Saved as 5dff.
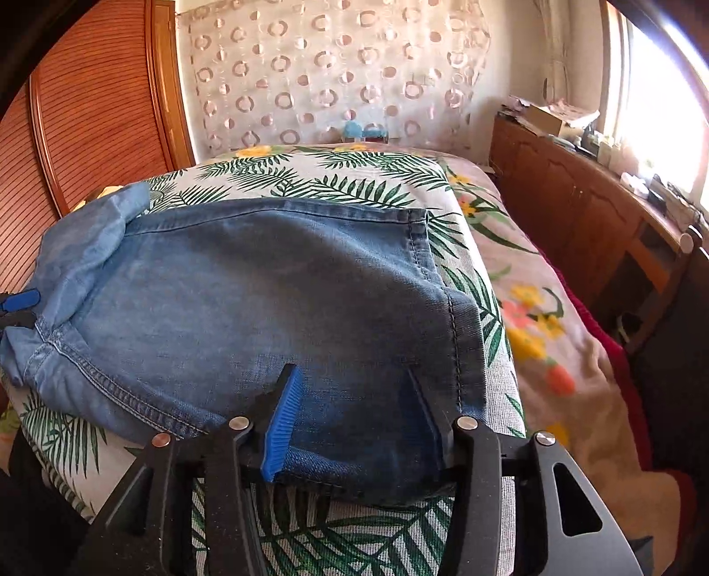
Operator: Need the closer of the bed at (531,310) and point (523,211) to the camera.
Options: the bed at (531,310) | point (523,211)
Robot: the bed at (531,310)
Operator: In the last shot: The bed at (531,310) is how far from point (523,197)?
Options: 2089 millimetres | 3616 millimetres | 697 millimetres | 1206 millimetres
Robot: 1206 millimetres
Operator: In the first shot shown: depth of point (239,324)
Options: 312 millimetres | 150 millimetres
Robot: 150 millimetres
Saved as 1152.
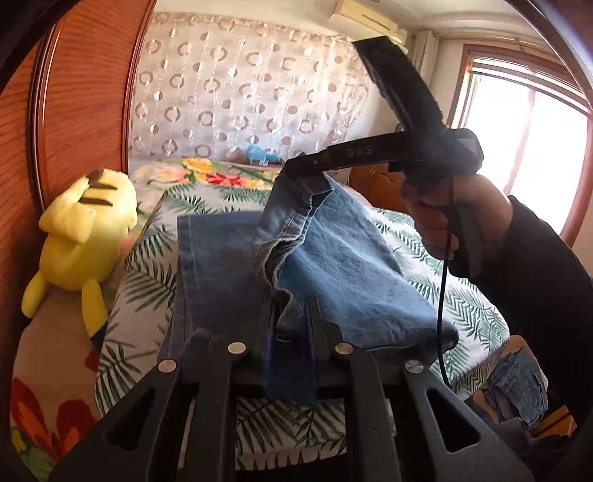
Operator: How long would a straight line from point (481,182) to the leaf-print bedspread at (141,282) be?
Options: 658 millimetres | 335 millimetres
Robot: 335 millimetres
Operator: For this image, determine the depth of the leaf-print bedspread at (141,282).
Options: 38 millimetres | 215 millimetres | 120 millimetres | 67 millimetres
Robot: 215 millimetres
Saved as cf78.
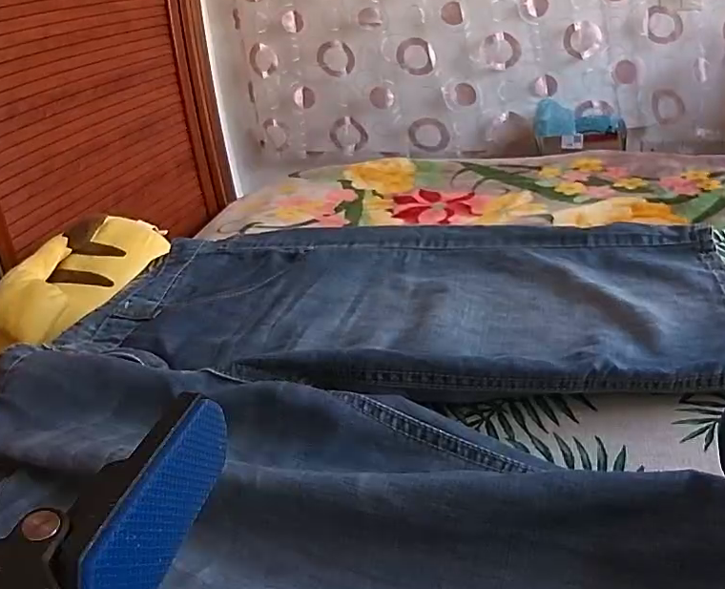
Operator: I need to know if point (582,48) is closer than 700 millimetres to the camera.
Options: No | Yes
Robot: No
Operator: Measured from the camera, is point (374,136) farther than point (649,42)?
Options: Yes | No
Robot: Yes
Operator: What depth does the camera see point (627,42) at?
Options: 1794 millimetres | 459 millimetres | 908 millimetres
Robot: 1794 millimetres
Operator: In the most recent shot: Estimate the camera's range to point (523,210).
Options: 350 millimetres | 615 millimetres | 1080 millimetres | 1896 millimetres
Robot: 1080 millimetres
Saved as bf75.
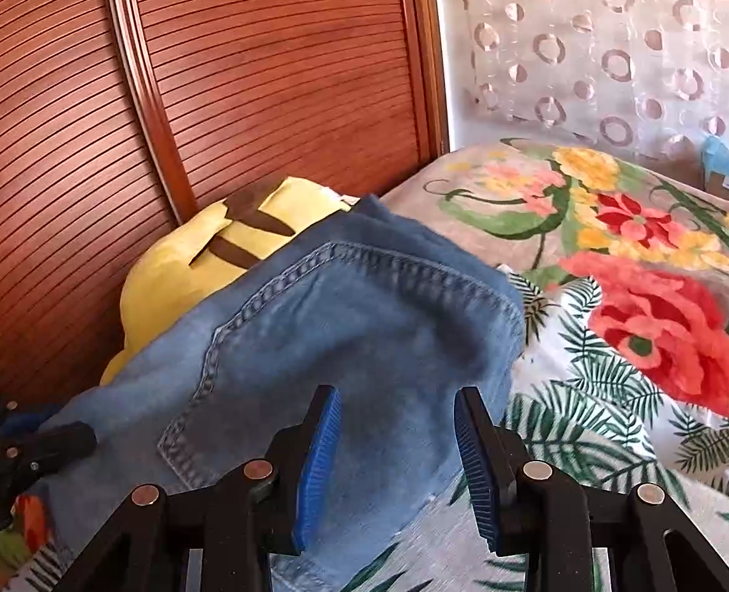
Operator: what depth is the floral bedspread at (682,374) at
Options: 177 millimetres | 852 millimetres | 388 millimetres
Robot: 388 millimetres
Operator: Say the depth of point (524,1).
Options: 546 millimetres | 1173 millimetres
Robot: 1173 millimetres
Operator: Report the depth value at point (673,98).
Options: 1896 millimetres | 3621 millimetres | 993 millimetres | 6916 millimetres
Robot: 993 millimetres
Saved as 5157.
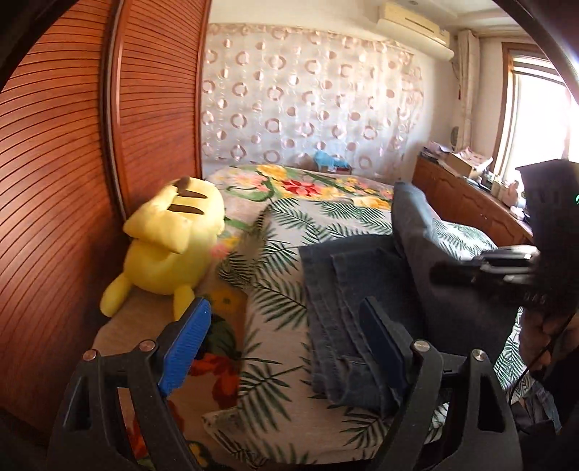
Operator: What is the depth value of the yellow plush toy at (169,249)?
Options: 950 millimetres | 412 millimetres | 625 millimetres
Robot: 412 millimetres
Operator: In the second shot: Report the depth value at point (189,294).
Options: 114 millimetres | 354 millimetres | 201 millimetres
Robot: 201 millimetres
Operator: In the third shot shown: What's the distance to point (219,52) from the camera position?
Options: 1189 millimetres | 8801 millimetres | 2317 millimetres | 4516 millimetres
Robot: 2317 millimetres
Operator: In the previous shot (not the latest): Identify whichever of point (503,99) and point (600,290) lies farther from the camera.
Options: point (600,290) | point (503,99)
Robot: point (503,99)
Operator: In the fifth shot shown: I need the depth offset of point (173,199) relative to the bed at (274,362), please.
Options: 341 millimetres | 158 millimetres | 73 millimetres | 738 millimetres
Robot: 341 millimetres
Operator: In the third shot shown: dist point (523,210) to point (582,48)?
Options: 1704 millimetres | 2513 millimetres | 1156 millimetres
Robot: 1156 millimetres
